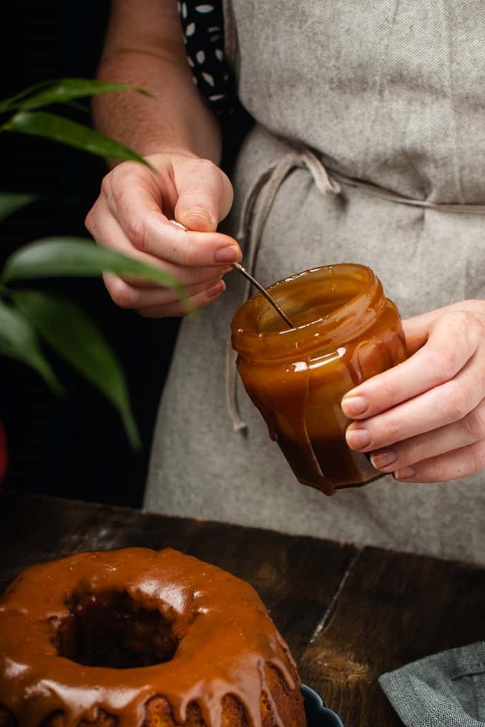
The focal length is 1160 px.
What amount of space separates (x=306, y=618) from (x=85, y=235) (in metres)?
1.04

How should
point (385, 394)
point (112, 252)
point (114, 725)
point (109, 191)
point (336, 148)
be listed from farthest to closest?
point (336, 148) → point (109, 191) → point (385, 394) → point (114, 725) → point (112, 252)

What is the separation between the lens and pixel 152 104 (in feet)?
4.81

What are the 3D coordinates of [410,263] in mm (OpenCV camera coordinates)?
(201, -119, 1402)

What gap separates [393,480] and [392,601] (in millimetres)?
290

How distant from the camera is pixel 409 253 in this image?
1405 mm

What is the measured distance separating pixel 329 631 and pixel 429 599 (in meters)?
0.13

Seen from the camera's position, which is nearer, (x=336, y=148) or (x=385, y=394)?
(x=385, y=394)

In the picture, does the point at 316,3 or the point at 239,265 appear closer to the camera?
the point at 239,265

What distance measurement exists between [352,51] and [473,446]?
0.53m

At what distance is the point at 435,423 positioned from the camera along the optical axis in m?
0.99

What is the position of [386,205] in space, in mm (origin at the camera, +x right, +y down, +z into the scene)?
(175, -191, 1425)

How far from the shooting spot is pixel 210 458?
1.59 m

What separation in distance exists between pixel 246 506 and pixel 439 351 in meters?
0.64

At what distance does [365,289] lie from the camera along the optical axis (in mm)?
968

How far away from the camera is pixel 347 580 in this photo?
123 cm

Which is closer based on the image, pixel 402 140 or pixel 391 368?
pixel 391 368

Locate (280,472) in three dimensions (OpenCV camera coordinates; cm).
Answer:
(5, 14, 153)

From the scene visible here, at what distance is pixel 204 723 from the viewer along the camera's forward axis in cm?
80

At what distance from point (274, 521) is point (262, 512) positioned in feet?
0.07

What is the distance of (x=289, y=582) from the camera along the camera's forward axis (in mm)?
1217

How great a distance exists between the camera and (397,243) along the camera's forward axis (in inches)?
55.5

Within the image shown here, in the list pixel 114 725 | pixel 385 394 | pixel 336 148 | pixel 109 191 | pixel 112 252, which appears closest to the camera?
pixel 112 252
